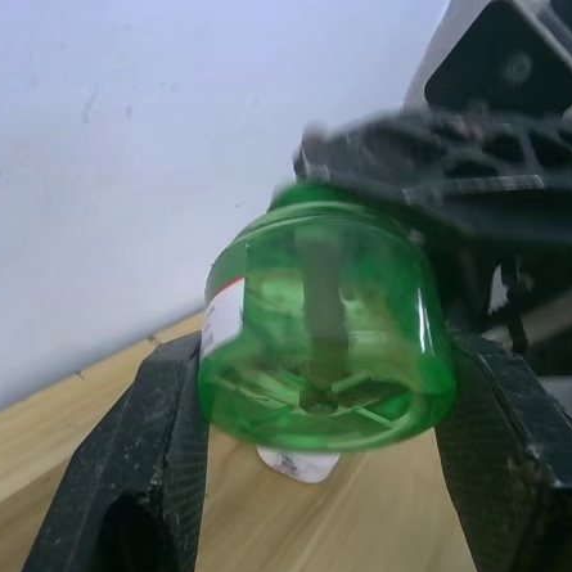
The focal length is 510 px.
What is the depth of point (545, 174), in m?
0.089
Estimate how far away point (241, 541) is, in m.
0.274
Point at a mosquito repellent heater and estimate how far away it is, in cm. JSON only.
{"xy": [298, 464], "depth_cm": 32.2}
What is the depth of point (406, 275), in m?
0.080
